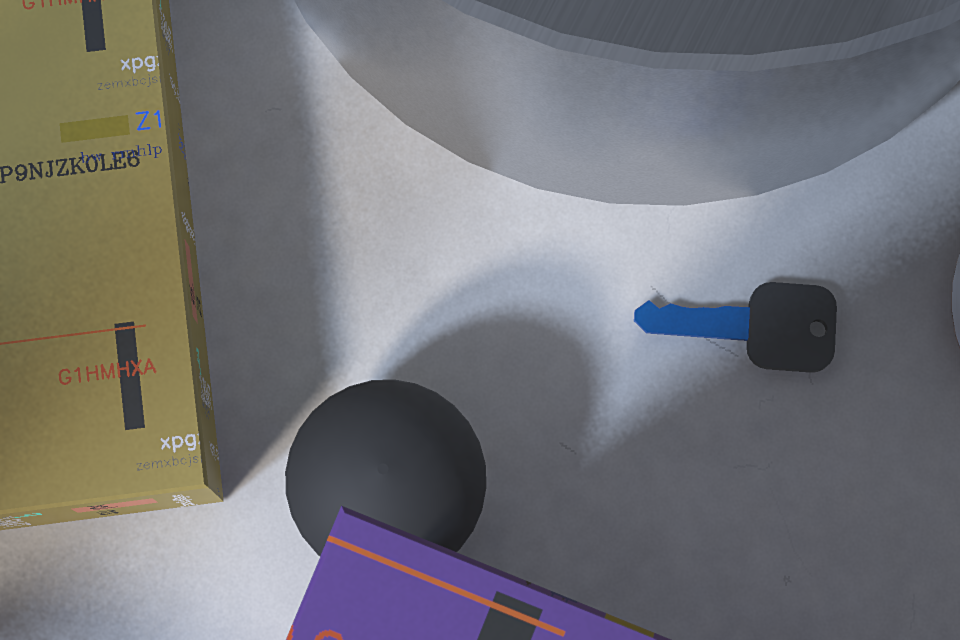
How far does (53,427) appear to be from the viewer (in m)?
0.453

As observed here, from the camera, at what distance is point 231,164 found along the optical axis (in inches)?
19.55

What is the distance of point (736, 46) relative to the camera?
0.499 meters

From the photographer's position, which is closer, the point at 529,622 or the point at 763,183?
the point at 529,622

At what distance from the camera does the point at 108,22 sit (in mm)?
469

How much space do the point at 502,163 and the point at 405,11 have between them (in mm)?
85

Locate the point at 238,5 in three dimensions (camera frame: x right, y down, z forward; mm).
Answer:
(-56, -73, 503)

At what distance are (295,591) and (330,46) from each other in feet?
0.404

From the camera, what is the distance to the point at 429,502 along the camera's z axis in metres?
0.444

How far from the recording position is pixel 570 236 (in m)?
0.494

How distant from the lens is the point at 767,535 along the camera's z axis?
19.00 inches

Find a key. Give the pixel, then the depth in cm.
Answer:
(759,325), 48.8 cm

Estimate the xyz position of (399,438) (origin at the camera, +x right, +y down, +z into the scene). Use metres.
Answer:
(-0.016, 0.024, 0.444)

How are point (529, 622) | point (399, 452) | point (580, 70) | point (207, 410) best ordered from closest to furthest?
point (529, 622) → point (580, 70) → point (399, 452) → point (207, 410)

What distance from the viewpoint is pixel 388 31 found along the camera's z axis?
0.428m

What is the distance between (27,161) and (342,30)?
2.86 inches

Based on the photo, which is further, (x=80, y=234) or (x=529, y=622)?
(x=80, y=234)

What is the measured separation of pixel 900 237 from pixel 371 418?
0.134 meters
